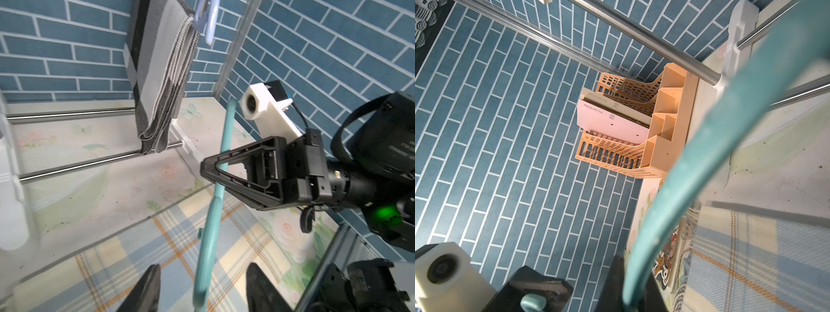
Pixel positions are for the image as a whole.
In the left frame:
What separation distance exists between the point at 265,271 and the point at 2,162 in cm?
52.6

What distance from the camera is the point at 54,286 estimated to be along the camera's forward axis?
0.221m

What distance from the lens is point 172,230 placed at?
0.335 metres

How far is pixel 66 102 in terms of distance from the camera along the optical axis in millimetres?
477

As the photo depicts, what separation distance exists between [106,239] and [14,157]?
21.8 cm

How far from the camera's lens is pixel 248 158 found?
0.184 metres

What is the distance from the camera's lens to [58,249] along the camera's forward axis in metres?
0.264

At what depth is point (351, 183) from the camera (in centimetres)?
17.8

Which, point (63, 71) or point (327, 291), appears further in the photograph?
point (63, 71)

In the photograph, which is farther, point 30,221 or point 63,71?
point 63,71

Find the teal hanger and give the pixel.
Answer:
[211, 216]

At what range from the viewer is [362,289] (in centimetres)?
30.3

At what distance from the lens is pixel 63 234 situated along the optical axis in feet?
0.918

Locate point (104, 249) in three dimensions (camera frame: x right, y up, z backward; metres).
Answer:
(-0.168, -0.143, -0.272)

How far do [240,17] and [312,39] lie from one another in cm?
27.8

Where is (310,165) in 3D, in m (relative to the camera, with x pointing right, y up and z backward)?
(0.089, -0.008, -0.153)

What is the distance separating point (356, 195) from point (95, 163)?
443mm

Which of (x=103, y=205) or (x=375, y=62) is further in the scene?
(x=375, y=62)
